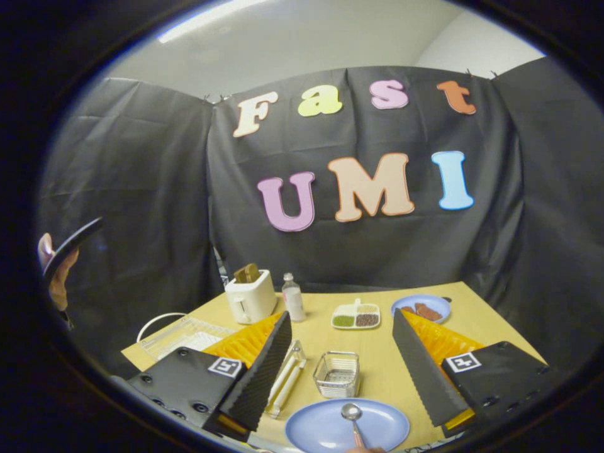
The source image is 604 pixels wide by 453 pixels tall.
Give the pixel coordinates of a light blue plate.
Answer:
(320, 431)

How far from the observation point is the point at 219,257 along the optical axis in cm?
114.3

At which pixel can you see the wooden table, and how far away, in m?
(377, 371), 0.329 m

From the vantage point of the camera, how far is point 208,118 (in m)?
1.073

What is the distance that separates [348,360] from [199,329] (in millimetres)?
540

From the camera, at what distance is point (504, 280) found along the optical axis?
569mm

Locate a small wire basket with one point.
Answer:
(338,375)

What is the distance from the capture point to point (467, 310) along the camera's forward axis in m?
0.440

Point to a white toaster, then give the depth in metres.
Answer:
[251,295], 0.602 metres

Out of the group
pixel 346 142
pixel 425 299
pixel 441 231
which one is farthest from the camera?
pixel 346 142

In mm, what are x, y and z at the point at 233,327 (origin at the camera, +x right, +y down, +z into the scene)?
(-262, 394, 616)

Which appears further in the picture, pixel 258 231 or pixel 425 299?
pixel 258 231

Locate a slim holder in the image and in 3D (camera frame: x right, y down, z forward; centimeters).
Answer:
[289,377], at (-5.1, 37.9, 34.0)

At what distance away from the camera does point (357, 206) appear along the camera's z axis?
0.863 m

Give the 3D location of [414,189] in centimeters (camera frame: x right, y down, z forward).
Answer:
(46.8, -18.9, 76.5)

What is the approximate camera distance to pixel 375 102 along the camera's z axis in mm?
797

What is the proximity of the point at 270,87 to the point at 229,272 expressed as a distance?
1.300 metres

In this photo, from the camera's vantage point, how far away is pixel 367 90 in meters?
0.801

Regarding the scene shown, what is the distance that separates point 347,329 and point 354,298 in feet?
0.678

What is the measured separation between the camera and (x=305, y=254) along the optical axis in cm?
96.9

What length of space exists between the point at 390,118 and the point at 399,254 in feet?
2.405

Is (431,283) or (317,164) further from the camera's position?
(317,164)

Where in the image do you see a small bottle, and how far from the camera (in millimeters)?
[294,296], 597 millimeters
